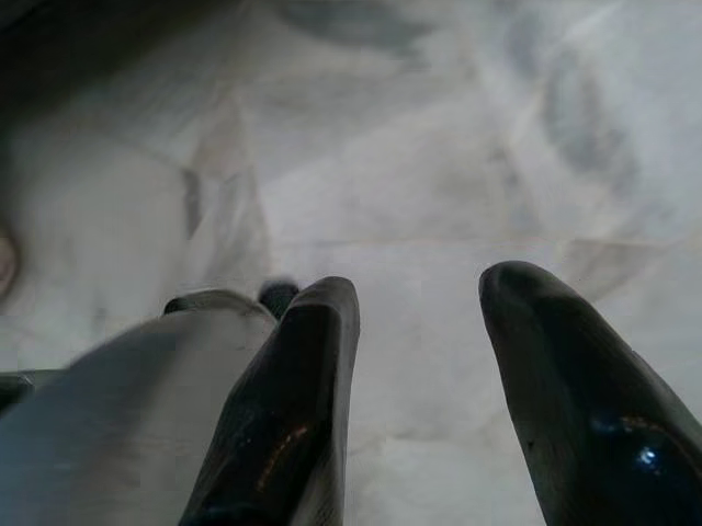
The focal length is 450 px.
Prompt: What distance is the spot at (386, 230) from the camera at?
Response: 62.5 cm

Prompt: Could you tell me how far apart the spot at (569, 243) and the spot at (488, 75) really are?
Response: 26.1 cm

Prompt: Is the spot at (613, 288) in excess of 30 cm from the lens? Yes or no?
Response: yes

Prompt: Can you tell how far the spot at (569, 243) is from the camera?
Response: 61.2 cm

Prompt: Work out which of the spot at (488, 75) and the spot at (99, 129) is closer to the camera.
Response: the spot at (488, 75)

